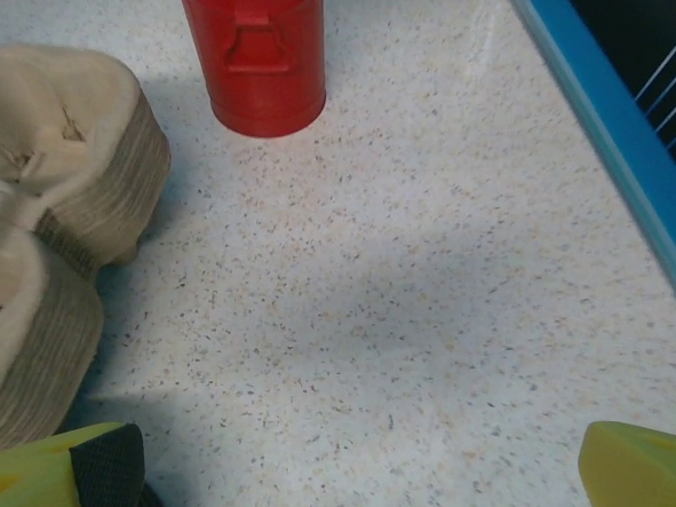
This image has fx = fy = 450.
Input: fingertips—the brown pulp cup carrier seen at <47, 145> distance?
Output: 26.6 centimetres
